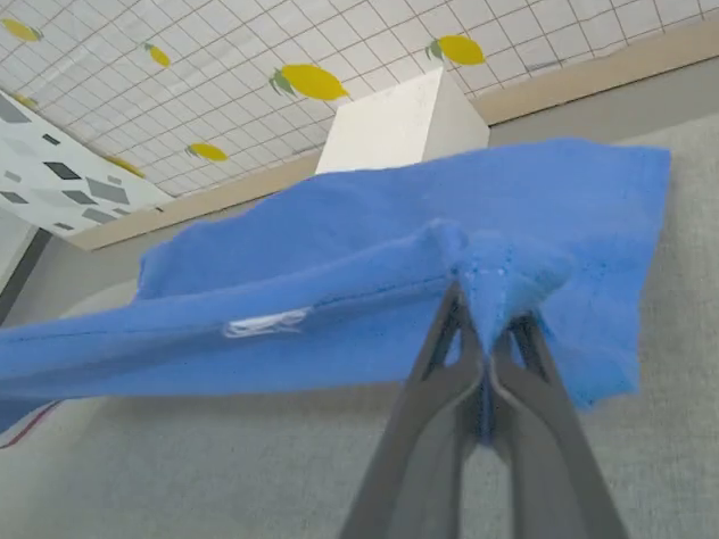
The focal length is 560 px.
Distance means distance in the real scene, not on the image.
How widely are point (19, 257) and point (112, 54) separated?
53.45 inches

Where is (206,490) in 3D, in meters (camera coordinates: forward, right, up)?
(0.329, -0.081, -0.120)

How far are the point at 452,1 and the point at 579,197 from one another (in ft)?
1.934

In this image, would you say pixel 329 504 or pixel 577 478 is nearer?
pixel 577 478

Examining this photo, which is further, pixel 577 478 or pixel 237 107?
pixel 237 107

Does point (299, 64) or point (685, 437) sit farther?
point (299, 64)

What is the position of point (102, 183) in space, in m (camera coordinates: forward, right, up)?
(1.420, -0.586, 0.203)

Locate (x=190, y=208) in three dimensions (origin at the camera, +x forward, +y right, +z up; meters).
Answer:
(1.425, -0.392, 0.148)

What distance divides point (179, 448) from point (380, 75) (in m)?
0.683

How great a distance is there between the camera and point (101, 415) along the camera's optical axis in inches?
17.90

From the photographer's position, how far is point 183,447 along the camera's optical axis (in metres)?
0.365

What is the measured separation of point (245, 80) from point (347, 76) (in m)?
0.184

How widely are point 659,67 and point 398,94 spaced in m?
0.390

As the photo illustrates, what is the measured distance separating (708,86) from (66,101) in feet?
3.700

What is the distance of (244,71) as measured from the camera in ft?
3.148

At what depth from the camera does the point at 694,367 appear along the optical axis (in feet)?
0.620

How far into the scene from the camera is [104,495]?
1.296 ft

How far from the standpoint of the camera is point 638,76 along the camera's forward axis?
2.440 ft

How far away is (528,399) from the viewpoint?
0.077 m

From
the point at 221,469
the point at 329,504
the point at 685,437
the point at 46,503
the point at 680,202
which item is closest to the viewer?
the point at 685,437

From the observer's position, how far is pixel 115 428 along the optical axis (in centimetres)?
43.1

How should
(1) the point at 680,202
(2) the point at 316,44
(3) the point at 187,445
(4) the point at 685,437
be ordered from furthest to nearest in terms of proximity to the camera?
(2) the point at 316,44 > (3) the point at 187,445 > (1) the point at 680,202 > (4) the point at 685,437

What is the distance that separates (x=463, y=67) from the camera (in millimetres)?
826
